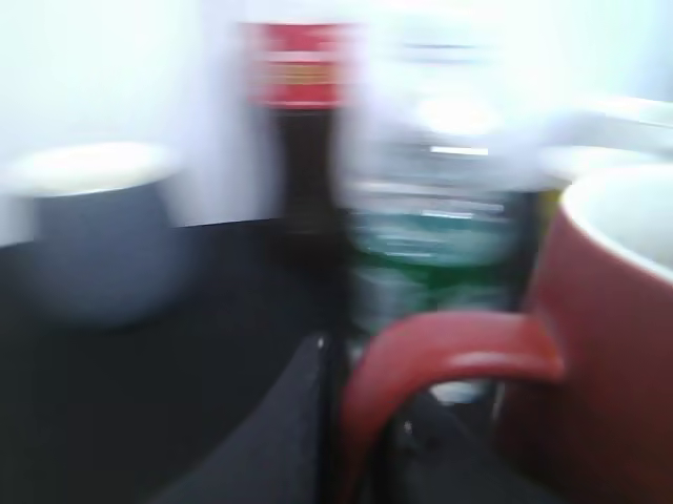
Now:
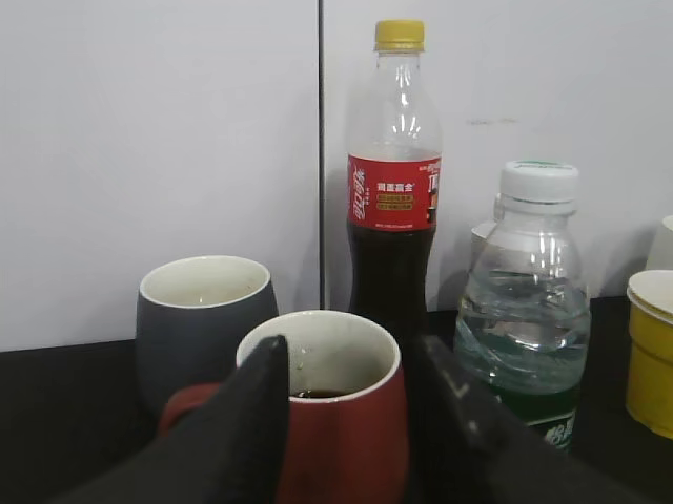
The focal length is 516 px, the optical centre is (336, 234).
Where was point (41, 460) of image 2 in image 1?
out of view
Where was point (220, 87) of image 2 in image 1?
out of view
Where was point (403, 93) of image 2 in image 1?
out of view
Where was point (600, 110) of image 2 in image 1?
out of view
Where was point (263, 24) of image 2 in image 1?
out of view
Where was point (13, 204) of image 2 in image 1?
out of view
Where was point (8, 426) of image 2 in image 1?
out of view
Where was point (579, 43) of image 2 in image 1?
out of view
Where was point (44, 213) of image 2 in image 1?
out of view
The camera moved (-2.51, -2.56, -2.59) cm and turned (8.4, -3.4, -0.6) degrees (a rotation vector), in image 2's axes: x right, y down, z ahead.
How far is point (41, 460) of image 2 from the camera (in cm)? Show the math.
Same point in image 1: out of view, so can't triangulate
Depth by eye ≈ 28.9 cm
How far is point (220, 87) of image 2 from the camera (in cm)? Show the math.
Same point in image 1: out of view, so can't triangulate
Depth by eye ≈ 38.3 cm
